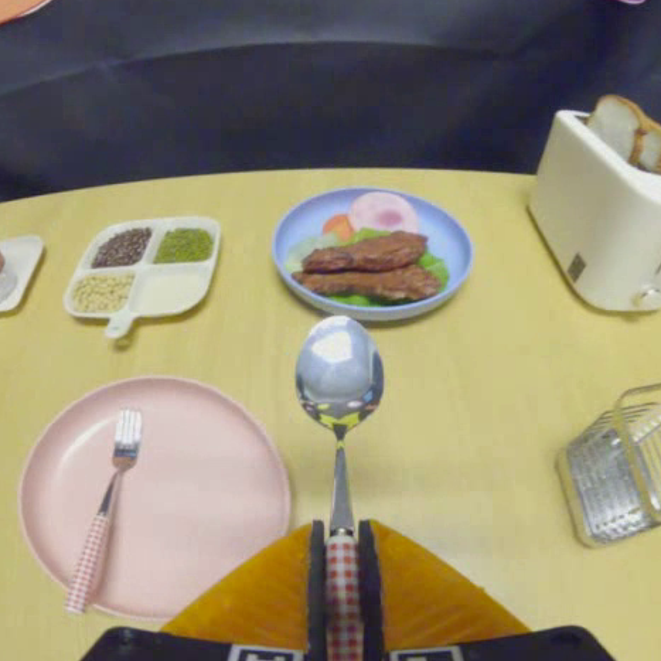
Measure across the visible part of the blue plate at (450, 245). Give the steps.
Physical span: about 20.9 cm
Edge pixels: (273, 254), (472, 254)
Span in pixels = 472 - 273 = 199 px
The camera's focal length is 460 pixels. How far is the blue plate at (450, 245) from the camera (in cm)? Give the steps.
Depth = focal length * physical span / span in pixels = 460 * 20.9 / 199 = 48.3 cm
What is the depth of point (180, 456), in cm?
31.8
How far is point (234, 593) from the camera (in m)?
0.090
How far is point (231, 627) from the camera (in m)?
0.075
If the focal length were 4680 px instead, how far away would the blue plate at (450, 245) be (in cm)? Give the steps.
Depth = focal length * physical span / span in pixels = 4680 * 20.9 / 199 = 491.5 cm
